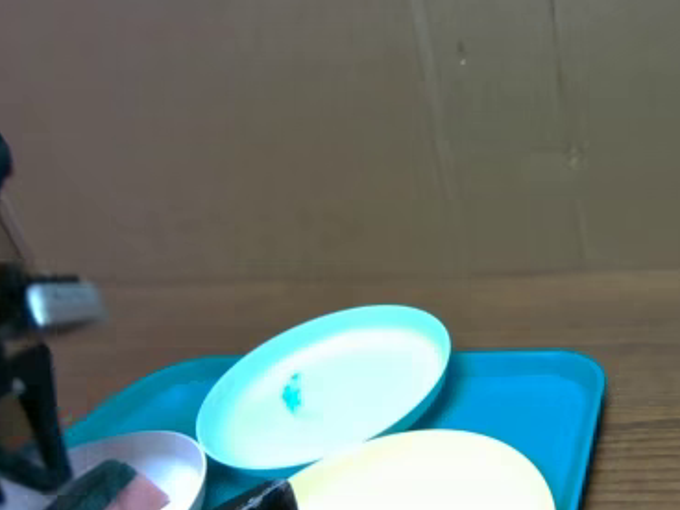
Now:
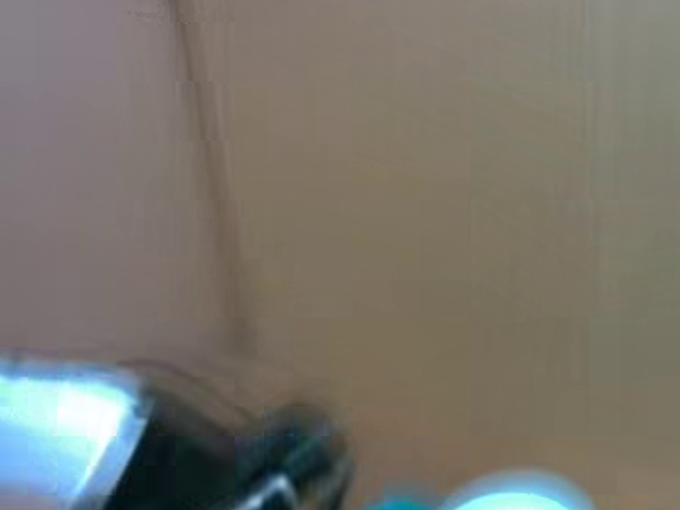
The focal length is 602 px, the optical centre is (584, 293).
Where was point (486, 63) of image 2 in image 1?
out of view
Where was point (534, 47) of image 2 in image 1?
out of view
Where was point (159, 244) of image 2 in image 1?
out of view
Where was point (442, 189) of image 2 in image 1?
out of view
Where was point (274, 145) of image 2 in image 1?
out of view
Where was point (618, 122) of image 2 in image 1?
out of view
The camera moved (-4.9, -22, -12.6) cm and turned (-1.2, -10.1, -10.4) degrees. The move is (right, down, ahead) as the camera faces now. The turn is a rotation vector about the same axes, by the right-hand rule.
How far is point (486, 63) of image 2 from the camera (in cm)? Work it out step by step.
In image 1: out of view, so can't triangulate
Depth by eye ≈ 55.4 cm
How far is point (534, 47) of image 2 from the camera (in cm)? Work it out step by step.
In image 1: out of view, so can't triangulate
Depth by eye ≈ 53.0 cm
